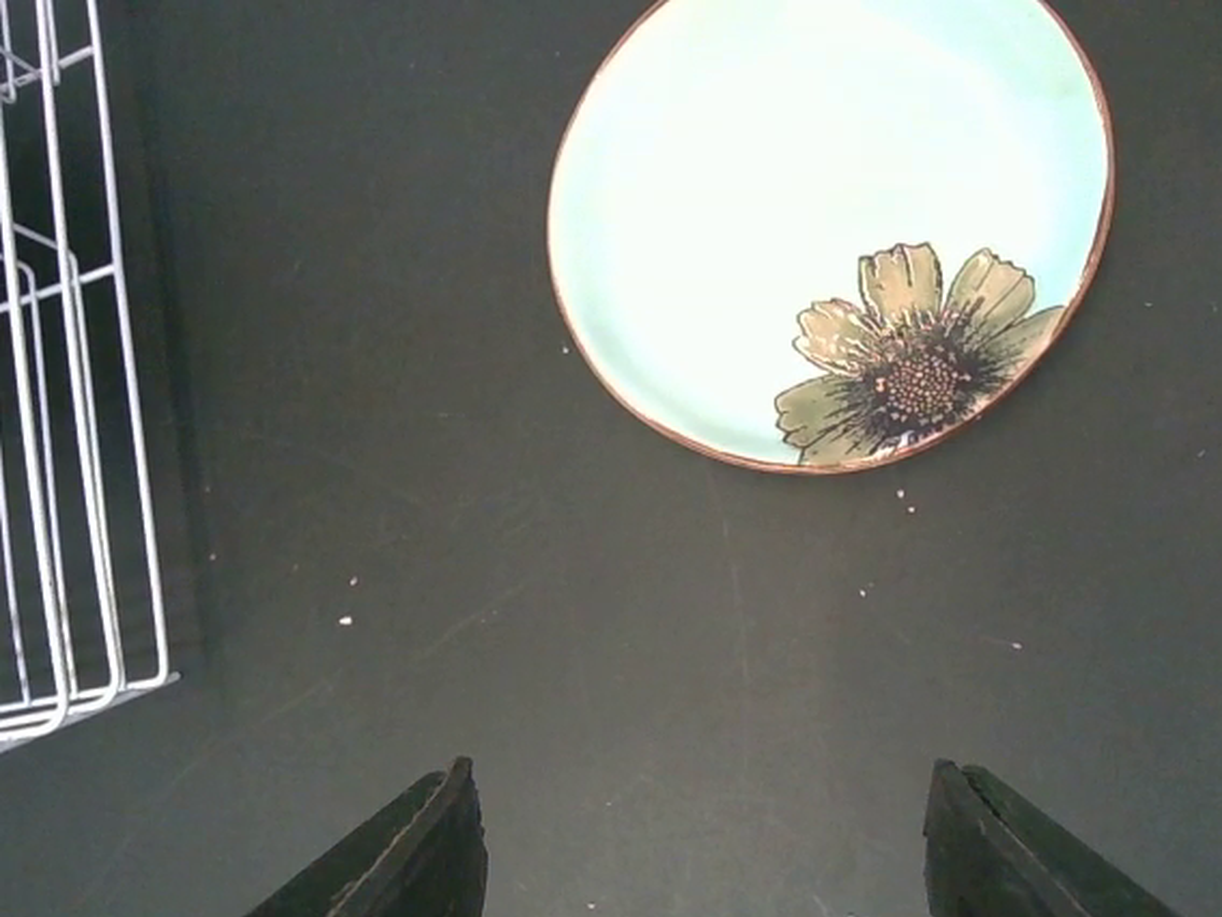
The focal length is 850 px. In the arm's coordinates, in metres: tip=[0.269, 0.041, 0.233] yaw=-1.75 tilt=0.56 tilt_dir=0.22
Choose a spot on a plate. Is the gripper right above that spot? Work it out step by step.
Plate: pixel (829, 209)
Going straight down, the gripper lands at: (844, 641)
Error right in the image ~ -0.003 m
Error up in the image ~ 0.161 m
Image right, in the arm's axes = (cos(yaw), sin(yaw)) = (cos(-1.75), sin(-1.75)) = (-0.178, -0.984)
Image up, in the arm's axes = (-sin(yaw), cos(yaw)) = (0.984, -0.178)
Move = error right * image right + error up * image up = -0.003 * (-0.178, -0.984) + 0.161 * (0.984, -0.178) = (0.159, -0.026) m
Goal = tip + move = (0.269, 0.041) + (0.159, -0.026) = (0.428, 0.015) m
Length of the move = sqrt(0.159**2 + (-0.026)**2) = 0.161 m
Lined up (within 0.02 m)? 0.161 >= 0.02, so no
